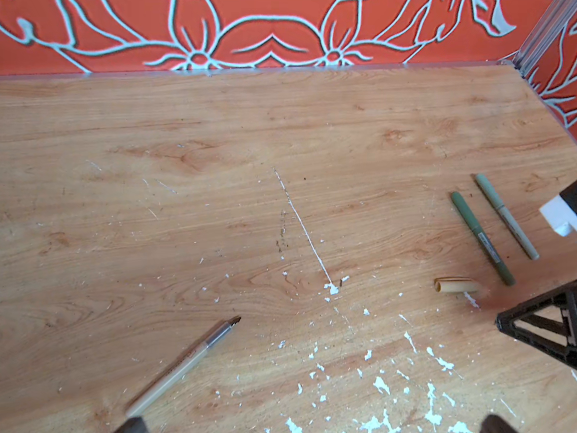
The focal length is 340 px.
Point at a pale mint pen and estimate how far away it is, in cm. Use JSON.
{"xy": [506, 215], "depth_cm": 48.5}
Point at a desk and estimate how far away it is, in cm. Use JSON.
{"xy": [32, 186], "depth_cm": 37.4}
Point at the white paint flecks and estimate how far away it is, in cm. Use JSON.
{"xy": [384, 421], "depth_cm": 32.9}
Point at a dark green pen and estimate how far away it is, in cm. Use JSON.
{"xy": [481, 237], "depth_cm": 46.0}
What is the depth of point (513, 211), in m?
0.505
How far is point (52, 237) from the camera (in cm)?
35.2
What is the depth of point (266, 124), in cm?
49.0
